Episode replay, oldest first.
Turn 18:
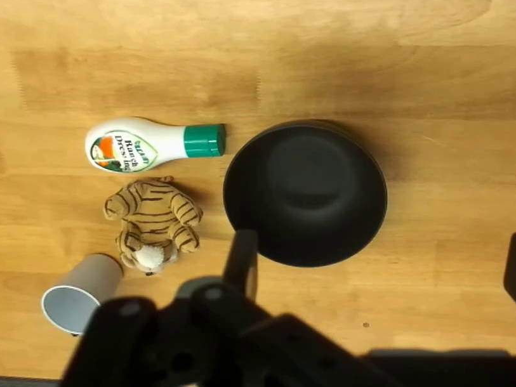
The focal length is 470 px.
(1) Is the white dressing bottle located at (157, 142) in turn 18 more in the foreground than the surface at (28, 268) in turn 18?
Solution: yes
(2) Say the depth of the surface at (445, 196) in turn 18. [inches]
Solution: 20.5 inches
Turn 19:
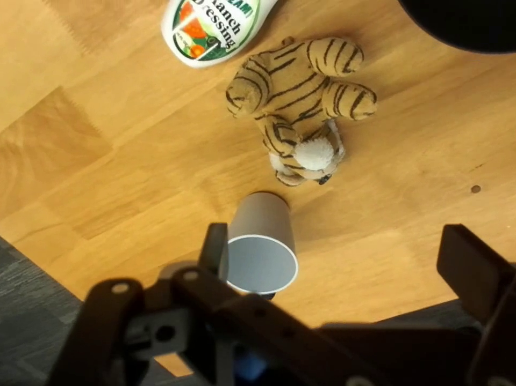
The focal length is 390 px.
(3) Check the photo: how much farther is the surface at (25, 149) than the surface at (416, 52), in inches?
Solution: 3.9 inches
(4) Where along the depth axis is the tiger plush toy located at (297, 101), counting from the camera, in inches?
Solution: 12.0 inches
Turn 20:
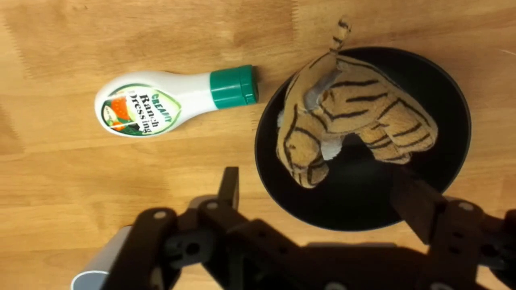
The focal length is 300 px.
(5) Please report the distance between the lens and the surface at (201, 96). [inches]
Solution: 10.2 inches
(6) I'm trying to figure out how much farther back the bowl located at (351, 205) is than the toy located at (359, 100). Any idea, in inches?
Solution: 4.3 inches
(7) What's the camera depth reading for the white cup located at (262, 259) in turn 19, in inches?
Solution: 16.0 inches
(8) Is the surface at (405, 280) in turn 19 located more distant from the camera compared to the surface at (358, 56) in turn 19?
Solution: yes
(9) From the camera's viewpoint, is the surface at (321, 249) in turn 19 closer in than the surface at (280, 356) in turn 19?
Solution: no
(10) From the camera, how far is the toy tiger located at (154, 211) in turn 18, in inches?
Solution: 21.0 inches
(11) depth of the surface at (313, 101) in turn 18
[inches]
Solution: 19.5 inches
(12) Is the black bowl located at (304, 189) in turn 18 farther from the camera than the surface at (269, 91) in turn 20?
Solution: yes
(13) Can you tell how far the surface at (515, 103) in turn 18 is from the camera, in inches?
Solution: 18.2 inches
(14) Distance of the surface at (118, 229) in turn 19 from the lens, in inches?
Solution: 18.9 inches
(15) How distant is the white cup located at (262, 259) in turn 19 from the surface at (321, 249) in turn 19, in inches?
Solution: 3.5 inches
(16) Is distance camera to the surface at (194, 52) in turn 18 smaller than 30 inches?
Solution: yes
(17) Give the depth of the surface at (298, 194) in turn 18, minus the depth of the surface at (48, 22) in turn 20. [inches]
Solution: 10.5 inches
